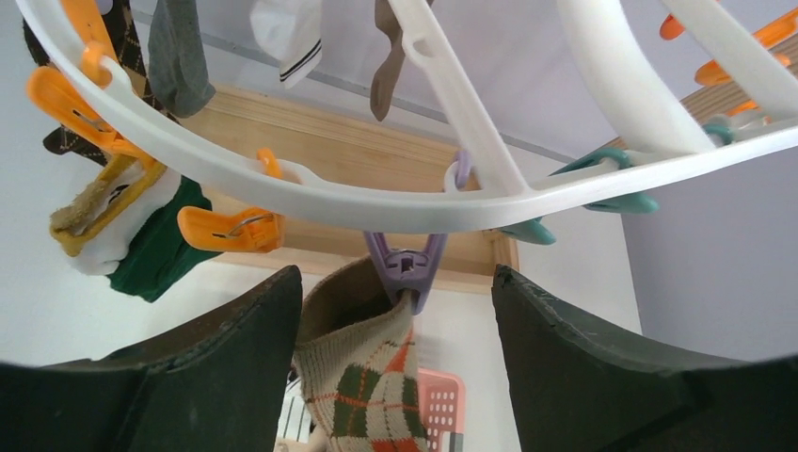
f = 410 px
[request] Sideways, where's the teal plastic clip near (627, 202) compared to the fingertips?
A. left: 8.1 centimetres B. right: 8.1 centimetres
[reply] B
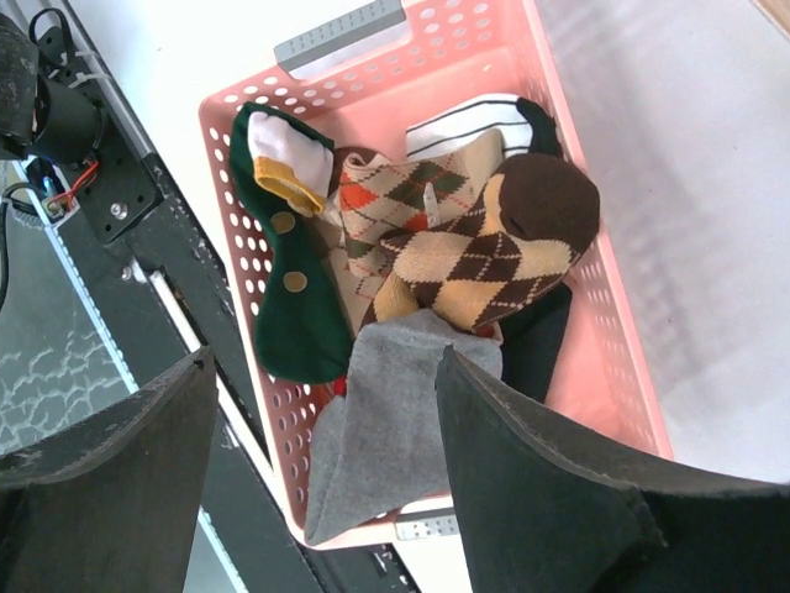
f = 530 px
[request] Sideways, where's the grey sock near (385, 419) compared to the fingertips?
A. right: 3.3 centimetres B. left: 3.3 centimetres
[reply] A
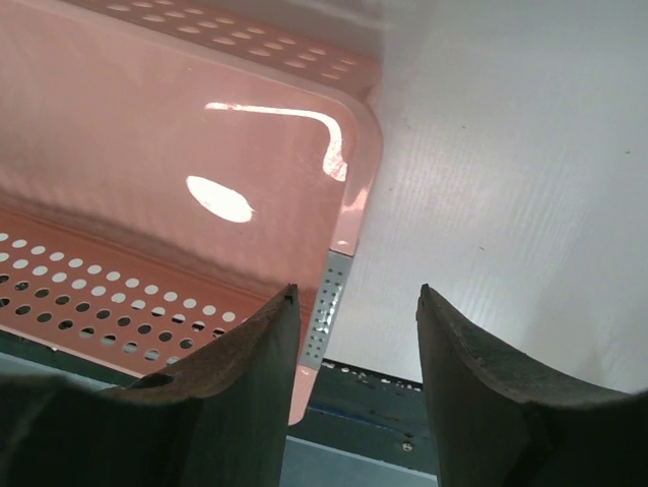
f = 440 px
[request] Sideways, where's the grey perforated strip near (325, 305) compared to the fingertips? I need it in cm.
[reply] Left: 1.6 centimetres
